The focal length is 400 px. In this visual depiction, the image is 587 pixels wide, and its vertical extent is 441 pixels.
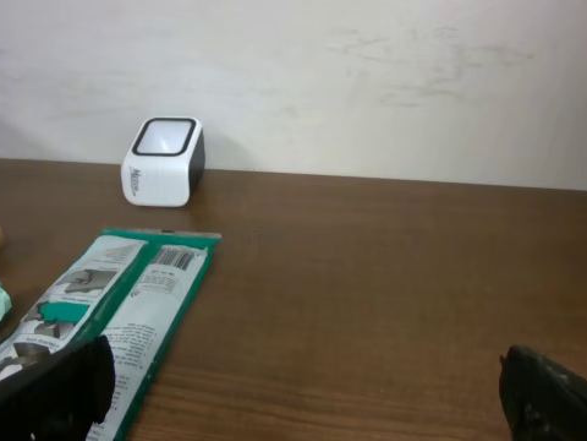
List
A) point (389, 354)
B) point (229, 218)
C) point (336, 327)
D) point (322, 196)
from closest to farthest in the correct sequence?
point (389, 354)
point (336, 327)
point (229, 218)
point (322, 196)

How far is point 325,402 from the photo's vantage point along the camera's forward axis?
0.909 ft

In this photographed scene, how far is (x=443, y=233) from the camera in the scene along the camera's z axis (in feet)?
1.554

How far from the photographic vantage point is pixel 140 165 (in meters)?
0.511

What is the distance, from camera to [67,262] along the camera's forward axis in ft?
1.388

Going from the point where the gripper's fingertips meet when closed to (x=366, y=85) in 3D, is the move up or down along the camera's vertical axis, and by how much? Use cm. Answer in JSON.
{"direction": "up", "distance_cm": 22.3}

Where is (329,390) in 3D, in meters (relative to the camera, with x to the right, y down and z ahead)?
(0.026, 0.122, 0.286)

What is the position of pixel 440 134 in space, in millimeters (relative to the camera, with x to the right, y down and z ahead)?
(213, -124, 568)

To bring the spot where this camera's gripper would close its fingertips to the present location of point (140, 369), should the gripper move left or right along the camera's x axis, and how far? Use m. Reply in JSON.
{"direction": "left", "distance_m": 0.111}

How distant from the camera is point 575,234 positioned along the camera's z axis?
0.472 m

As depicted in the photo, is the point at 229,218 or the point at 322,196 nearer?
the point at 229,218

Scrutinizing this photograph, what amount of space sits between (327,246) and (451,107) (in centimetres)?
27.9

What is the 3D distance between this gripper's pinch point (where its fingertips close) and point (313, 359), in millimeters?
229

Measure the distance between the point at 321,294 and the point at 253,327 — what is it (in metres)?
0.074

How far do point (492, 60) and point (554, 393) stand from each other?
0.539m

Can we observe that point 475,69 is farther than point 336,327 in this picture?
Yes

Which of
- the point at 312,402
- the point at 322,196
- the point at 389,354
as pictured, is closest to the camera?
the point at 312,402

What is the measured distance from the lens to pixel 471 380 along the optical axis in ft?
0.960

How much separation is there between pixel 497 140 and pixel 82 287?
550 millimetres

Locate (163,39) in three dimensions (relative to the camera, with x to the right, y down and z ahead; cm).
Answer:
(-18.5, -25.6, 56.2)

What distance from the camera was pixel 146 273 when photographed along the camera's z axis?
1.239 feet

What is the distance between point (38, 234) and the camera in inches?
18.48

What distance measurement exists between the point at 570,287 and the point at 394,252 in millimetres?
174

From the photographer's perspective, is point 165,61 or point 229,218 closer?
point 229,218

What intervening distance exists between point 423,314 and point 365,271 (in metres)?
0.077

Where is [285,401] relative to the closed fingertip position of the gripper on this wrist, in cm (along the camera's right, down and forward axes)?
(-0.7, 9.2, 18.3)

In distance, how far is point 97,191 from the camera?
57.5 cm
